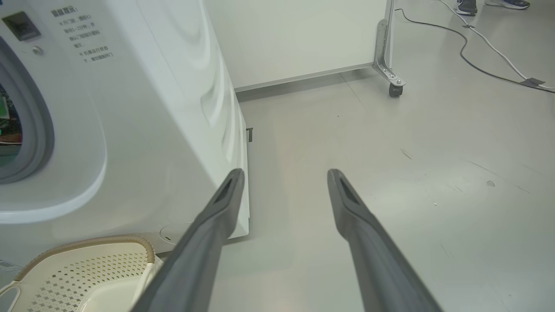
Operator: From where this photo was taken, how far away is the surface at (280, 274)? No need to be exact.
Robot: approx. 416 millimetres
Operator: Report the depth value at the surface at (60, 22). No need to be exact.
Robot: approx. 162 millimetres
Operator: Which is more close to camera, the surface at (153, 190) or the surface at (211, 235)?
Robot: the surface at (211, 235)
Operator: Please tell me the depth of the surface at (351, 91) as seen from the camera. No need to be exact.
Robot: approx. 824 millimetres
